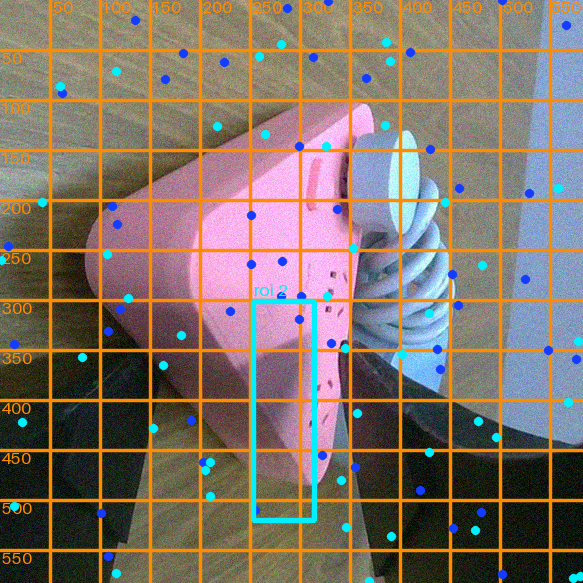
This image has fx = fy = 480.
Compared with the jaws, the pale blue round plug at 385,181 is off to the right.
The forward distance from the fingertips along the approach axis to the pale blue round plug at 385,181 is 0.041 m.
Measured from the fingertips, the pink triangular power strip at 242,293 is 0.037 m away.
